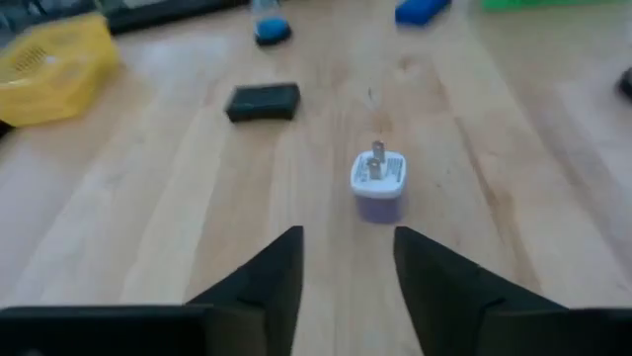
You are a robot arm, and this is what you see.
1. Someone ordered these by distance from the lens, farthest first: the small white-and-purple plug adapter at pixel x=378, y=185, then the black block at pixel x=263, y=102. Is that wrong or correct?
wrong
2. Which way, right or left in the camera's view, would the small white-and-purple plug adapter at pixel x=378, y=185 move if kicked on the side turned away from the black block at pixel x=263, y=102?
left
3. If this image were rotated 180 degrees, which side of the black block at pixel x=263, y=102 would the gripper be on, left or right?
left
